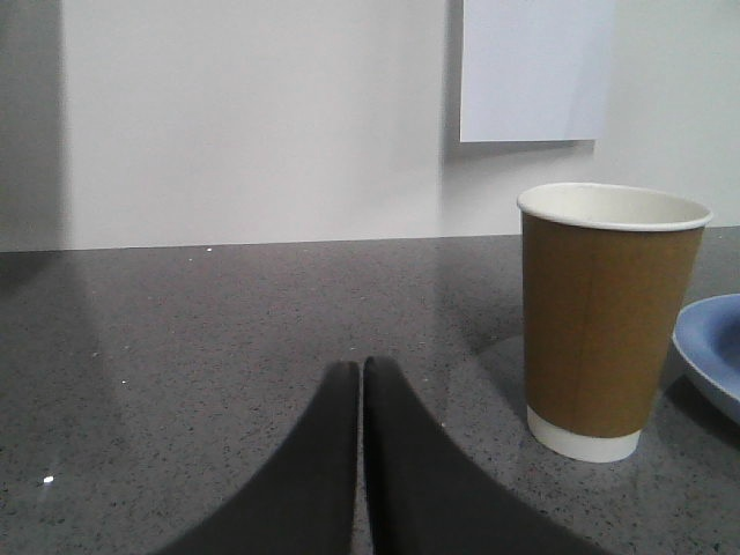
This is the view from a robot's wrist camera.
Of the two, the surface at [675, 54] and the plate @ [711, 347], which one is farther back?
I think the surface at [675, 54].
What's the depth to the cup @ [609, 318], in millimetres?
That's 262 millimetres.
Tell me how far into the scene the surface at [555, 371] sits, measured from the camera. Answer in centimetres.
Maybe 28.9 centimetres.
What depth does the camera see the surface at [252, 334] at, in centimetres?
43.8 centimetres.
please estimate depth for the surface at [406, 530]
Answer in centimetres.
Approximately 6.3 centimetres.
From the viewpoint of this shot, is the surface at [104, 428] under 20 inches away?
Yep
